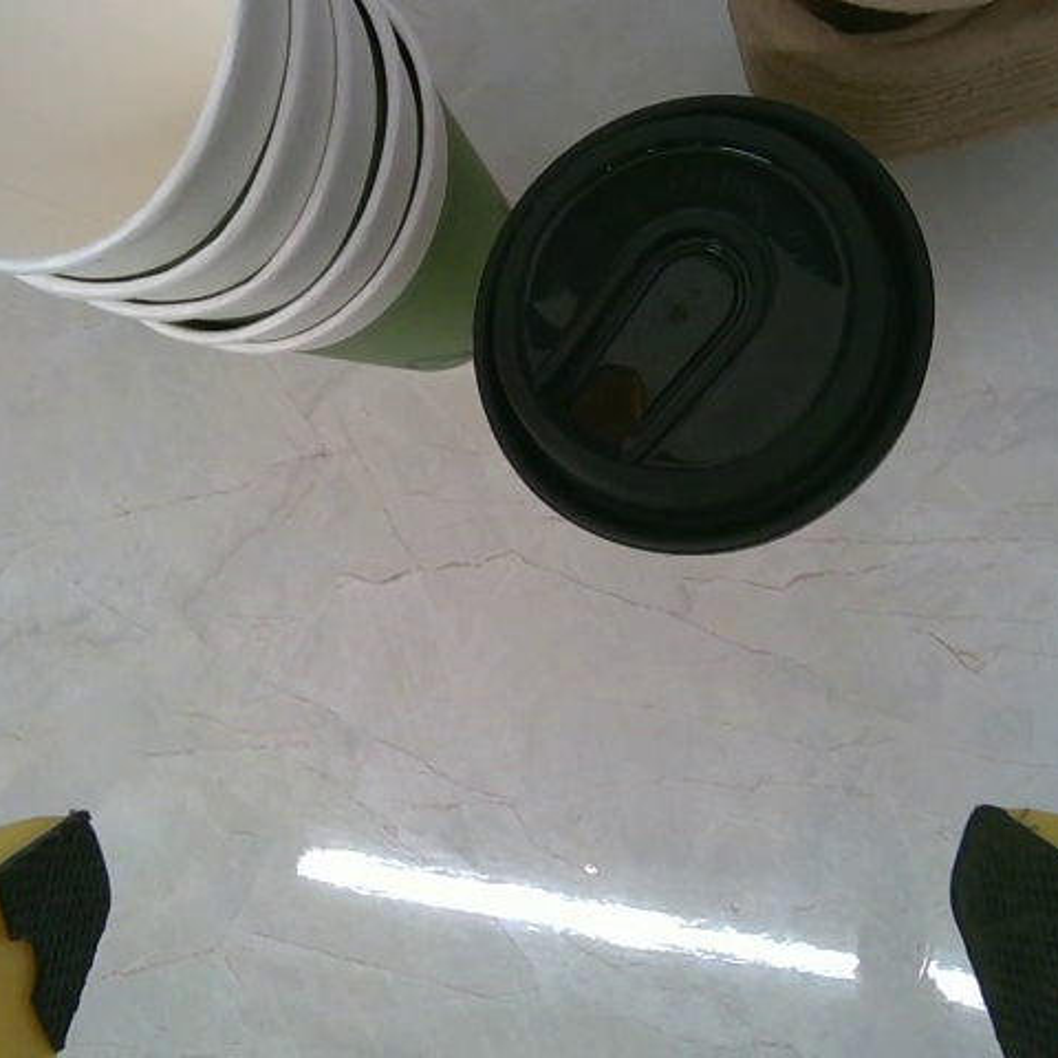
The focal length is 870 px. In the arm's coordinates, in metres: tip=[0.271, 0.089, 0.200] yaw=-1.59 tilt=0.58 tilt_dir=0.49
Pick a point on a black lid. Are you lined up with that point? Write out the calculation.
Black lid: at (702, 320)
Spot straight below the gripper: (712, 663)
Offset right in the image ≈ 0.013 m
Offset up in the image ≈ 0.075 m
Image right, in the arm's axes = (cos(yaw), sin(yaw)) = (cos(-1.59), sin(-1.59)) = (-0.019, -1.000)
Image up, in the arm's axes = (-sin(yaw), cos(yaw)) = (1.000, -0.019)
Move = offset right × image right + offset up × image up = 0.013 × (-0.019, -1.000) + 0.075 × (1.000, -0.019) = (0.075, -0.014) m
Target = tip + move = (0.271, 0.089) + (0.075, -0.014) = (0.346, 0.075) m
Distance to move = √(0.075² + (-0.014)²) = 0.076 m
Lined up (within 0.02 m)? 0.076 ≥ 0.02, so no
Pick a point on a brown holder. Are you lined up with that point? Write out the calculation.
Brown holder: at (966, 67)
Spot straight below the gripper: (712, 663)
Offset right in the image ≈ 0.063 m
Offset up in the image ≈ 0.131 m
Image right, in the arm's axes = (cos(yaw), sin(yaw)) = (cos(-1.59), sin(-1.59)) = (-0.019, -1.000)
Image up, in the arm's axes = (-sin(yaw), cos(yaw)) = (1.000, -0.019)
Move = offset right × image right + offset up × image up = 0.063 × (-0.019, -1.000) + 0.131 × (1.000, -0.019) = (0.130, -0.065) m
Target = tip + move = (0.271, 0.089) + (0.130, -0.065) = (0.401, 0.024) m
Distance to move = √(0.130² + (-0.065)²) = 0.145 m
Lined up (within 0.02 m)? 0.145 ≥ 0.02, so no
